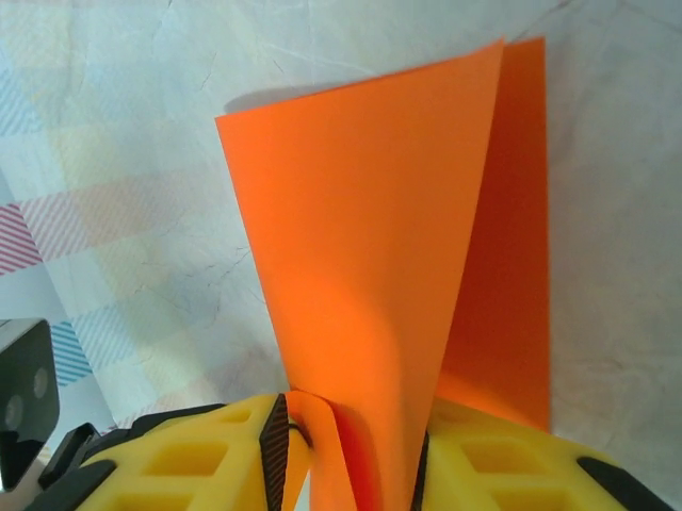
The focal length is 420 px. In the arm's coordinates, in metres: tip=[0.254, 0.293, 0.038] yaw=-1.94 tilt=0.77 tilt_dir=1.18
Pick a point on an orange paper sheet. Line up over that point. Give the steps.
Orange paper sheet: at (356, 178)
Spot straight below the gripper: (414, 356)
Offset right in the image ~ -0.017 m
Offset up in the image ~ 0.046 m
Image right, in the arm's axes = (cos(yaw), sin(yaw)) = (cos(-1.94), sin(-1.94)) = (-0.361, -0.933)
Image up, in the arm's axes = (-sin(yaw), cos(yaw)) = (0.933, -0.361)
Move = offset right * image right + offset up * image up = -0.017 * (-0.361, -0.933) + 0.046 * (0.933, -0.361) = (0.049, -0.001) m
Target = tip + move = (0.254, 0.293) + (0.049, -0.001) = (0.303, 0.292) m
Length of the move = sqrt(0.049**2 + (-0.001)**2) = 0.049 m
Lined up to begin with (within 0.02 m)? 0.049 >= 0.02, so no
